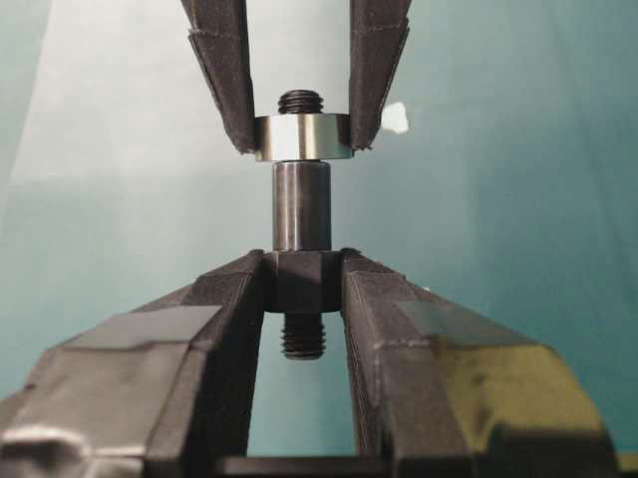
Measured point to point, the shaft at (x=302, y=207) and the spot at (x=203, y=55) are 1.7 inches apart.
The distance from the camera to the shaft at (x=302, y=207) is 6.1 inches.
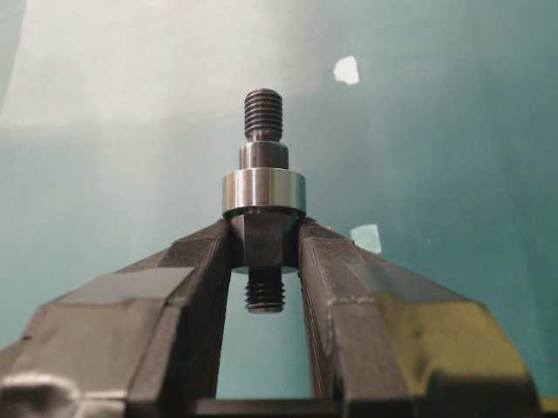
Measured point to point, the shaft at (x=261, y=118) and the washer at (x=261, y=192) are 0.9 inches apart.
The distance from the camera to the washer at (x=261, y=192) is 6.1 inches.
